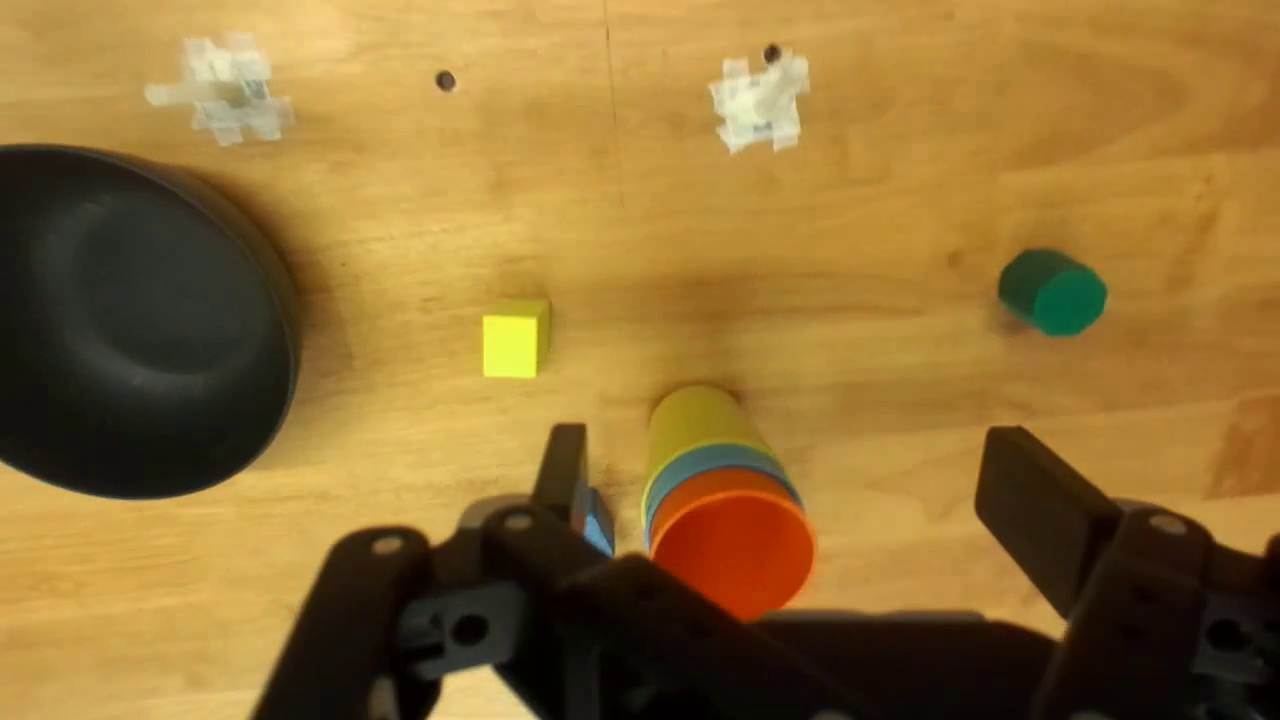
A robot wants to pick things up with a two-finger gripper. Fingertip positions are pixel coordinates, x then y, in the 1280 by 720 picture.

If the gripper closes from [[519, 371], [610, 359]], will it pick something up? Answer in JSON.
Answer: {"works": false, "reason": "finger_hits_object"}

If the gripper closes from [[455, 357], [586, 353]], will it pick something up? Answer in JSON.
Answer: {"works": true}

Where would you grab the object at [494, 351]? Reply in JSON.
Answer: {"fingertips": [[470, 330], [569, 330]]}

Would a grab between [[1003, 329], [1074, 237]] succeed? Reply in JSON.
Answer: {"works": true}

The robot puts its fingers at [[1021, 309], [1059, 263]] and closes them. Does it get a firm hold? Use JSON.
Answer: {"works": false, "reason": "too_narrow"}

